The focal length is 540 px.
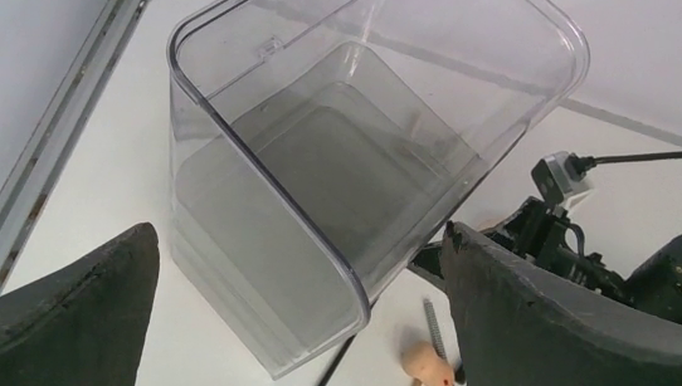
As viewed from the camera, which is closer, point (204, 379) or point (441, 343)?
point (204, 379)

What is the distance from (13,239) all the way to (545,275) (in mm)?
573

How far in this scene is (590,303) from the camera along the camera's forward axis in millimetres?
93

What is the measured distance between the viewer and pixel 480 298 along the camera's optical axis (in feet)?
0.391

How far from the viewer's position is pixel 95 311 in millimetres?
101

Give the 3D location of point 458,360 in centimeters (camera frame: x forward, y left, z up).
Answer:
(59.5, -12.4, -17.8)

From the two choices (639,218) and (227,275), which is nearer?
(227,275)

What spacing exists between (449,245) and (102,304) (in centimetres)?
8.5

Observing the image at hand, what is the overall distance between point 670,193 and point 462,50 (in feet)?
1.667

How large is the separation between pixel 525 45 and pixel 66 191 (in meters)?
0.464

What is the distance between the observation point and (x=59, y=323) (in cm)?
8.7

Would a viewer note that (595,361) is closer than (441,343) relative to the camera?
Yes

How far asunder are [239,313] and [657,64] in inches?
24.79

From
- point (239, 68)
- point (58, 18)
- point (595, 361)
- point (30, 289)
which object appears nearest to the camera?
point (595, 361)

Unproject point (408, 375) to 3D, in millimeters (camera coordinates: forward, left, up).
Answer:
(573, -68, -188)

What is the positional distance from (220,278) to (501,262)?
1.215ft

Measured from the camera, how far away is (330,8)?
1.225 ft

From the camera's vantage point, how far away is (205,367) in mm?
522

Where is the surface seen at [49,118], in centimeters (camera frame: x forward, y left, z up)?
(61.7, 34.8, 8.8)

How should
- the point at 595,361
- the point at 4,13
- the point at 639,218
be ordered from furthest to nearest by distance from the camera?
the point at 639,218 → the point at 4,13 → the point at 595,361

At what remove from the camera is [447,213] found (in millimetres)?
312

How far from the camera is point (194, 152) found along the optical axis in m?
0.317

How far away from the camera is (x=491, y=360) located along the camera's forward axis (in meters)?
0.113
